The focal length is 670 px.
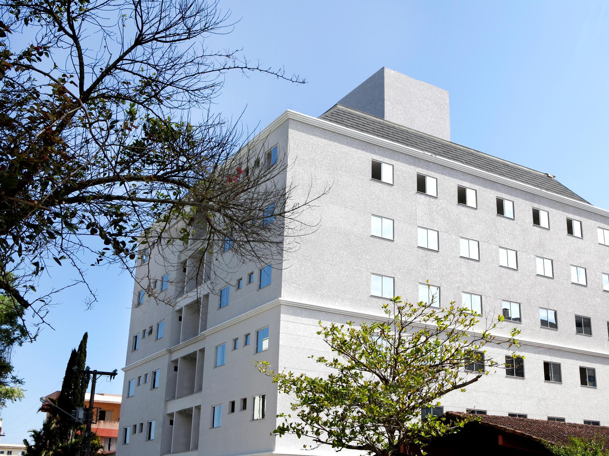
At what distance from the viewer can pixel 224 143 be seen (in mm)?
10672

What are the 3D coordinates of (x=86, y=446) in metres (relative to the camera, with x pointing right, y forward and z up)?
(-10.00, 30.98, -10.06)

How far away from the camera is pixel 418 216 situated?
32.1 metres

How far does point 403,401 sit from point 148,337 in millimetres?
27195

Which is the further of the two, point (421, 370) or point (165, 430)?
point (165, 430)

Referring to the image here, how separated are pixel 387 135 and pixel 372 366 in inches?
757

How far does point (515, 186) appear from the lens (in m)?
35.9

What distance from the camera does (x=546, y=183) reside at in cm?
3962

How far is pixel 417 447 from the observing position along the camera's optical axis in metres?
18.9

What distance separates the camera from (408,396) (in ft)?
55.9

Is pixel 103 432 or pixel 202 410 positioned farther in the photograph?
pixel 103 432

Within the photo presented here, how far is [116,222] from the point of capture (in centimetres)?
983

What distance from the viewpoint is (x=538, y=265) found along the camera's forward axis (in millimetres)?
35219

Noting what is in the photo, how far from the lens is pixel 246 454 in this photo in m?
27.0

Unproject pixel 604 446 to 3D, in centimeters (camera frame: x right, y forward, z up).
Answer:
(866, 1950, -634)

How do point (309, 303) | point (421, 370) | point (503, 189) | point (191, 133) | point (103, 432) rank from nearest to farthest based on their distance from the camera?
point (191, 133) → point (421, 370) → point (309, 303) → point (503, 189) → point (103, 432)

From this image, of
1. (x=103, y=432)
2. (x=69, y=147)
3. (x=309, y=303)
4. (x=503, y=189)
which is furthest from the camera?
(x=103, y=432)

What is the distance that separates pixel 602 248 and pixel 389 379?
25127mm

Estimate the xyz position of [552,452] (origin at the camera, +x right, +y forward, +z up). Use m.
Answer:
(6.30, 17.11, -5.71)

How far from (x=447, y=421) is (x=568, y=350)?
16.5m

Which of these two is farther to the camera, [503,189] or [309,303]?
[503,189]

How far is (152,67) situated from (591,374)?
31707mm

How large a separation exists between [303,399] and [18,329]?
1877 cm
